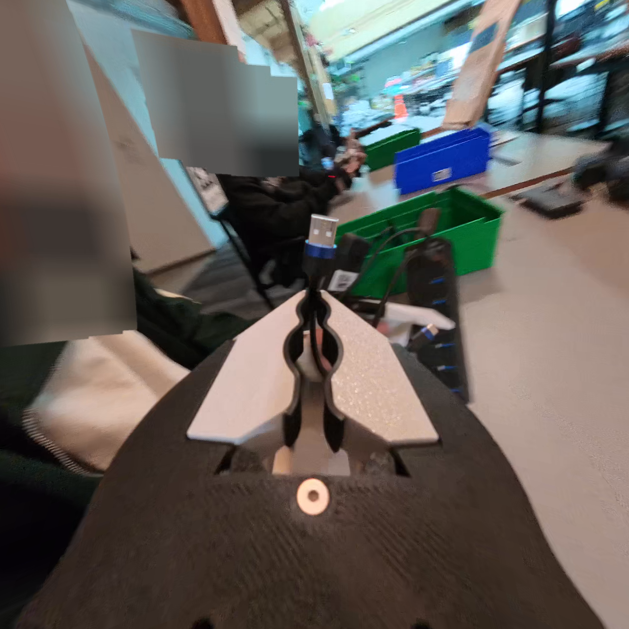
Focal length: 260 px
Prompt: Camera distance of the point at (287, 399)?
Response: 7.3 cm.

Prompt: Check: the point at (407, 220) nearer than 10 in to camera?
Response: Nope.

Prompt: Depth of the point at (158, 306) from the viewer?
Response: 40.5 cm.

